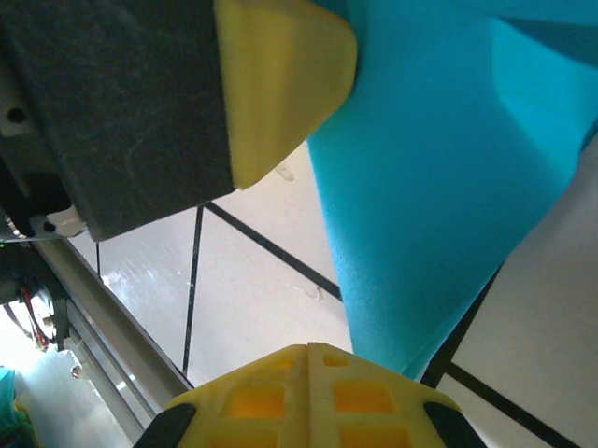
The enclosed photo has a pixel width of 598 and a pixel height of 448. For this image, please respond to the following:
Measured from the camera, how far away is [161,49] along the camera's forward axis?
0.06 meters

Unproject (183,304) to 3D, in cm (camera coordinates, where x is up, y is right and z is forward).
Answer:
(-3.6, -5.3, 17.1)

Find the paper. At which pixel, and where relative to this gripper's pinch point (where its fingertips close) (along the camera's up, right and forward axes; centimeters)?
(439,188), offset (4.3, 2.8, -1.5)

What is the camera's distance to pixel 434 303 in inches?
3.33

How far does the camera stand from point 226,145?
68 millimetres

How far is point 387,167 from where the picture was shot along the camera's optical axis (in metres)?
0.09

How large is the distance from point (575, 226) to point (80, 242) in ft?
0.89

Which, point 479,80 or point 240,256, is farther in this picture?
point 240,256

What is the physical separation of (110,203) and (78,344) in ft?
0.98

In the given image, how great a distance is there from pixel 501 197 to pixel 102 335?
0.895 ft

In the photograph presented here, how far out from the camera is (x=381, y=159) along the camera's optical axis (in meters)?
0.09

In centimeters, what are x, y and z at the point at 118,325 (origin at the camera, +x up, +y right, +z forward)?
(-6.6, -12.2, 24.8)

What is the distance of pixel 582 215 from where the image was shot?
66 mm

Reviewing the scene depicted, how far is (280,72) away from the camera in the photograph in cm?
6.5

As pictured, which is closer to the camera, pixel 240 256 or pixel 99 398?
pixel 240 256

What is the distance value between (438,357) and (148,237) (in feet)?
0.47

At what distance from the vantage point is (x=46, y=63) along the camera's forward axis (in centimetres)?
5.2

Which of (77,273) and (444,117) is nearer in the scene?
(444,117)
